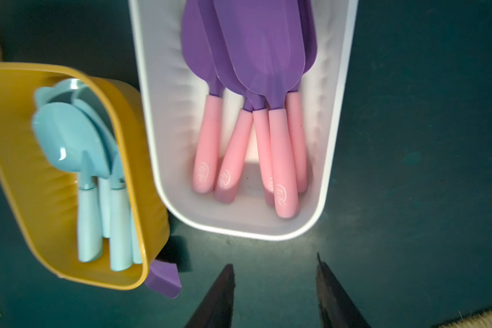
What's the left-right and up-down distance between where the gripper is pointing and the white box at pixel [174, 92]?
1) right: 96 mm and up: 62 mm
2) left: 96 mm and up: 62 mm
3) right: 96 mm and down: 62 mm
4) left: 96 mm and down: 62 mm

2) left: 96 mm and up: 62 mm

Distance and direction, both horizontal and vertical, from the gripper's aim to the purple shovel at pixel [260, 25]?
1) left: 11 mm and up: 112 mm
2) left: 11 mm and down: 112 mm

1) left: 11 mm and up: 112 mm

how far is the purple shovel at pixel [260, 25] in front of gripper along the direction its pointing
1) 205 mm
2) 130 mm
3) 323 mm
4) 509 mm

2) 130 mm

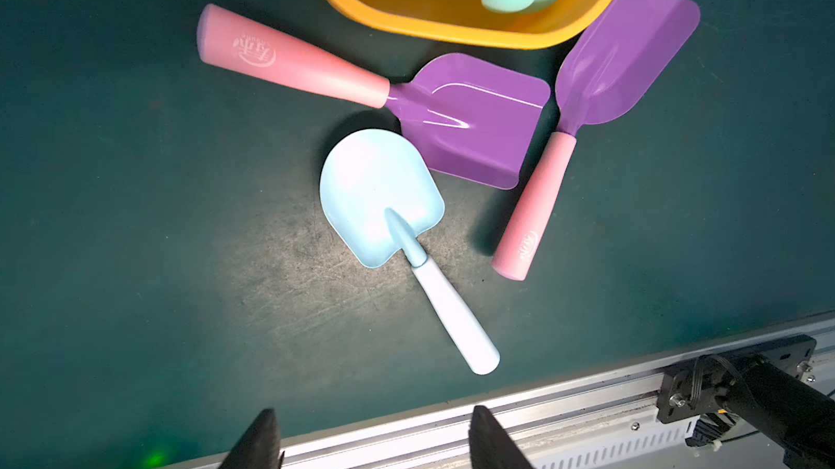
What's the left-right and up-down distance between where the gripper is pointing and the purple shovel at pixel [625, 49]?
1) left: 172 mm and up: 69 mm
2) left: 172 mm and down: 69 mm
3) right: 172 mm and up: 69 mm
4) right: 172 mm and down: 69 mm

3) right: 172 mm and up: 69 mm

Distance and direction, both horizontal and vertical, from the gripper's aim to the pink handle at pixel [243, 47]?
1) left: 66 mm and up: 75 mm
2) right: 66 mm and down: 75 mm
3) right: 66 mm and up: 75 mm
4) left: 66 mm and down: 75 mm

1) left: 66 mm and up: 75 mm

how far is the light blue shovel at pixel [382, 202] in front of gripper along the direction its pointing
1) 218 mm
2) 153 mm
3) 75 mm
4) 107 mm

2) 153 mm

